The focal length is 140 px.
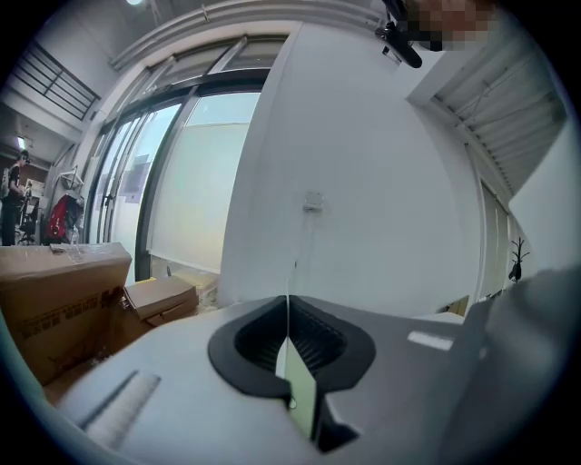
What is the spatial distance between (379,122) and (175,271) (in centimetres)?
185.2

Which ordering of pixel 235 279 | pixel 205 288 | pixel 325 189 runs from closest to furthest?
1. pixel 235 279
2. pixel 325 189
3. pixel 205 288

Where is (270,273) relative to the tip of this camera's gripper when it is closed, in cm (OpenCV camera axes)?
(-8.5, 14.6, 46.9)

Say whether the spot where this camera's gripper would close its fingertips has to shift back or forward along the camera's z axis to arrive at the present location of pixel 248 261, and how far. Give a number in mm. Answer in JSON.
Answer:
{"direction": "forward", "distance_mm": 470}

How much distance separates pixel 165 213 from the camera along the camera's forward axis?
36.85 inches

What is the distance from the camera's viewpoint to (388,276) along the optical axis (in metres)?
0.582

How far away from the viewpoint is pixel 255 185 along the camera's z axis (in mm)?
602

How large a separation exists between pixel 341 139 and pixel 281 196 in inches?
18.38

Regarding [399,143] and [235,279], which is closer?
[235,279]

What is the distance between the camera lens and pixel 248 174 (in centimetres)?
59.1

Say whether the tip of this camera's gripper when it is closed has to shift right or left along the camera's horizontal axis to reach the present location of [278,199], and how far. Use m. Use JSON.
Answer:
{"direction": "left", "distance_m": 0.050}

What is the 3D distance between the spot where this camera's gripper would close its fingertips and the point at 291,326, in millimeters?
30

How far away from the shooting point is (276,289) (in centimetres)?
57.4

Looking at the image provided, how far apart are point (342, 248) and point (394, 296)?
0.417 m

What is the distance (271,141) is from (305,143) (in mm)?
171

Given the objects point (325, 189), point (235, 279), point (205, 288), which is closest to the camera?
point (235, 279)

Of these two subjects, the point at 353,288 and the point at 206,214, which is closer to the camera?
the point at 353,288

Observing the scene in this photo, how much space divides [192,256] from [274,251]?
2.487 ft

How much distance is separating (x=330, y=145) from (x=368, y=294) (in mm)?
777

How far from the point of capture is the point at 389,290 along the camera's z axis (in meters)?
0.575

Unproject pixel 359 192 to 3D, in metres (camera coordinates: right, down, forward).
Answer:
(0.352, -0.179, 0.616)

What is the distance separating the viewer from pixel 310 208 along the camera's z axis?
0.595m

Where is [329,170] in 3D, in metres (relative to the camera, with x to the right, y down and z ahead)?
(0.202, -0.284, 0.621)

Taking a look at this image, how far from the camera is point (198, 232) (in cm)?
92.7

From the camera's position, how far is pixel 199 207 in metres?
0.937

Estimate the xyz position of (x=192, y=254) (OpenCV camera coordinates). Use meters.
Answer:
(-0.737, 0.203, 0.919)

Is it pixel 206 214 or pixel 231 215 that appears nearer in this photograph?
pixel 231 215
